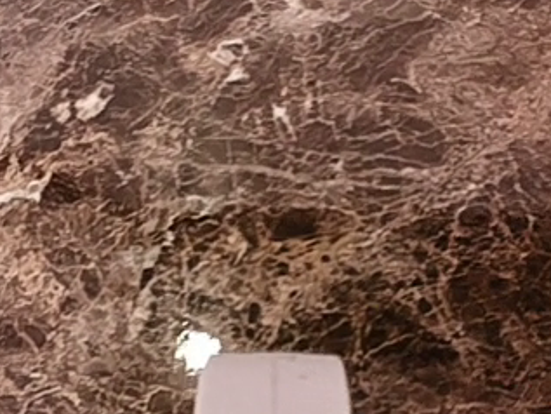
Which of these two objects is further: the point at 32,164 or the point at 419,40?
the point at 32,164

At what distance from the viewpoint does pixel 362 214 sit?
15.3cm

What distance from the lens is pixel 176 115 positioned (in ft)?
0.611

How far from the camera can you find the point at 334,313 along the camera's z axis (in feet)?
0.490

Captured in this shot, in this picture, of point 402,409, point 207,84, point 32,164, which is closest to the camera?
point 402,409

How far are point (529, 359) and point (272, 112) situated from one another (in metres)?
0.097

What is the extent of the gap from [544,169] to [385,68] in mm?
52

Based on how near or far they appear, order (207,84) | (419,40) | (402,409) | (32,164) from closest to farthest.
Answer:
1. (402,409)
2. (419,40)
3. (207,84)
4. (32,164)

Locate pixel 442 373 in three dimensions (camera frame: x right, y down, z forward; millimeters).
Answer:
(40, 39, 135)

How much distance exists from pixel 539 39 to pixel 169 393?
0.142 m

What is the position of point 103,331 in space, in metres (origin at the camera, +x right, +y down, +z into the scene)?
(-0.053, 0.038, 0.176)

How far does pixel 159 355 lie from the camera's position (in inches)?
6.55

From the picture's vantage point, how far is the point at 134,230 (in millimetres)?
181

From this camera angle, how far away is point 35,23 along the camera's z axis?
23.1cm

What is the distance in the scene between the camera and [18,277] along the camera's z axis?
0.647 ft

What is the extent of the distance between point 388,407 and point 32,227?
0.137m

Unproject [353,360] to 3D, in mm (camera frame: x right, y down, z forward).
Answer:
(20, 38, 144)

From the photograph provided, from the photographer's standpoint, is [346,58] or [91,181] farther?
[91,181]

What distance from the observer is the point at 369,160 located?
0.514 feet

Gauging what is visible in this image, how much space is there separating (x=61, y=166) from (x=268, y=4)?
9.0 cm

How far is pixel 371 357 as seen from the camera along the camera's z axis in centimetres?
14.3

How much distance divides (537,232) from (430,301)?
0.104 feet

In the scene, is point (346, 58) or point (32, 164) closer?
point (346, 58)
